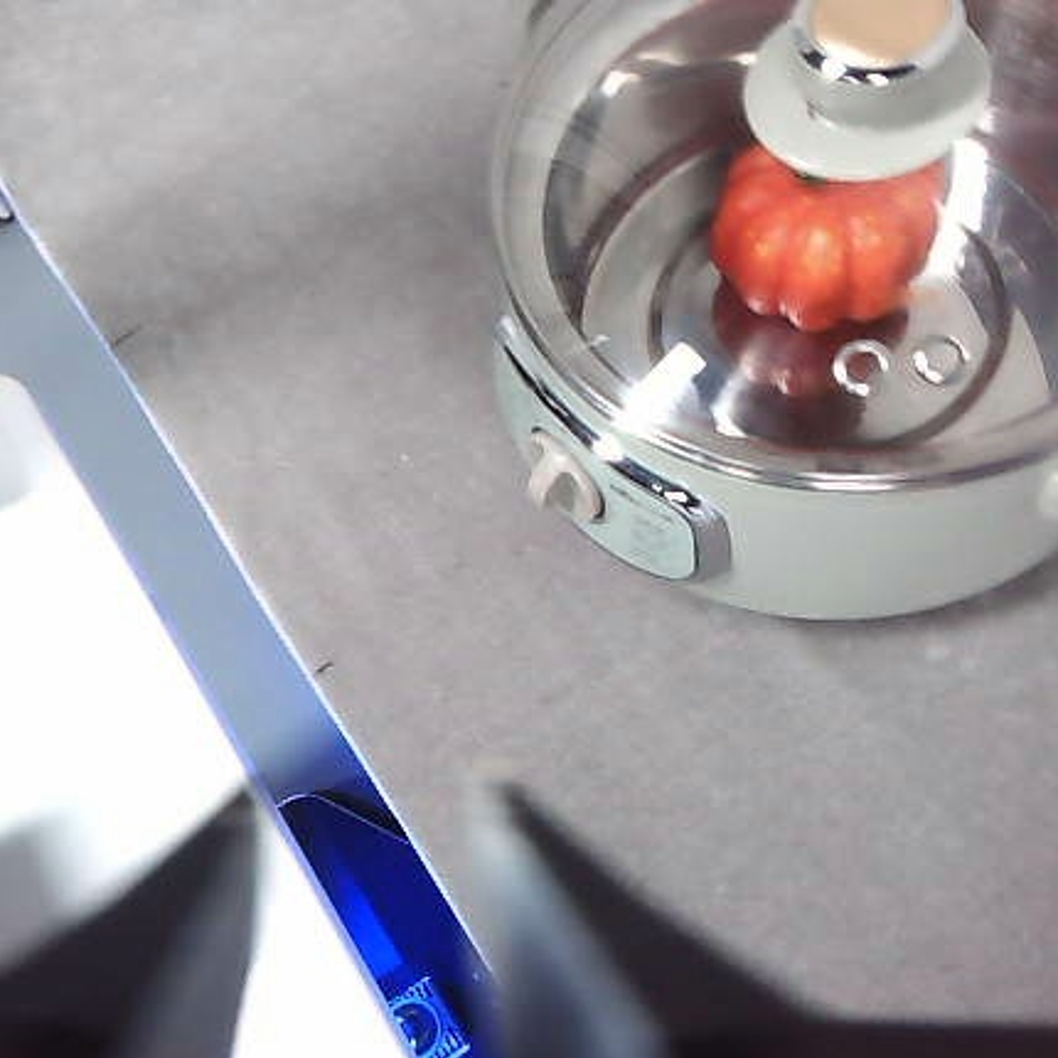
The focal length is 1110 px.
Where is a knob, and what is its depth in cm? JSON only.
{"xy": [559, 481], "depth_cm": 40.2}
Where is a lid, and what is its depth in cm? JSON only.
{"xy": [1007, 362], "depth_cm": 43.6}
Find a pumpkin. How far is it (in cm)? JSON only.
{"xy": [815, 252], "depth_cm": 39.6}
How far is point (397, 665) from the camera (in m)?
0.49
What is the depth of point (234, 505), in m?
0.54
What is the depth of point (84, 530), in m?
0.55
